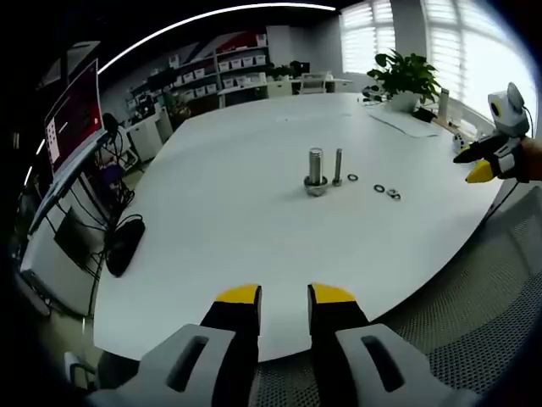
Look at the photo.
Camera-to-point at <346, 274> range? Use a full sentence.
Seen from the camera, the point at <346, 274> lies at a depth of 173mm.
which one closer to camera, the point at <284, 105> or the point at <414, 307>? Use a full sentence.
In the comparison between the point at <284, 105> and the point at <414, 307>, the closer to the camera is the point at <414, 307>.
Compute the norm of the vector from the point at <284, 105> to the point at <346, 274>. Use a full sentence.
As the crow flies, the point at <284, 105> to the point at <346, 274> is 826mm.
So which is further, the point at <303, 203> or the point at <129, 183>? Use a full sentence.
In terms of distance to the camera, between the point at <303, 203> and the point at <129, 183> the larger belongs to the point at <129, 183>.
